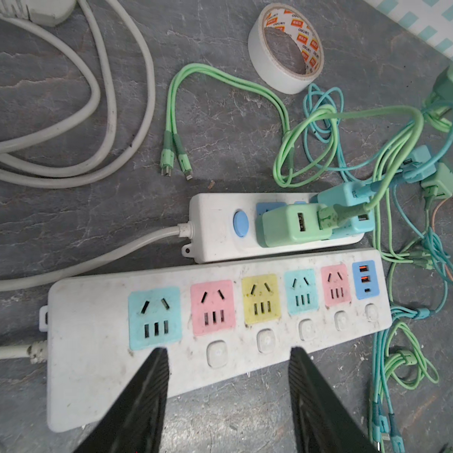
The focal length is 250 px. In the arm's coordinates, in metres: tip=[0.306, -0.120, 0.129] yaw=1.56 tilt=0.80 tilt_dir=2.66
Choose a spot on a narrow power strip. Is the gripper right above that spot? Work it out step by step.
Narrow power strip: pixel (228, 315)
Where the gripper would land: (171, 327)
Offset right in the image ≈ 0.042 m
Offset up in the image ≈ 0.005 m
Image right, in the arm's axes = (cos(yaw), sin(yaw)) = (cos(1.56), sin(1.56)) = (0.011, 1.000)
Image up, in the arm's axes = (-sin(yaw), cos(yaw)) = (-1.000, 0.011)
Move = offset right * image right + offset up * image up = 0.042 * (0.011, 1.000) + 0.005 * (-1.000, 0.011) = (-0.005, 0.042) m
Goal = tip + move = (0.306, -0.120) + (-0.005, 0.042) = (0.301, -0.078) m
Distance to move = sqrt((-0.005)^2 + 0.042^2) = 0.042 m
Lined up (within 0.02 m)? 0.042 >= 0.02, so no
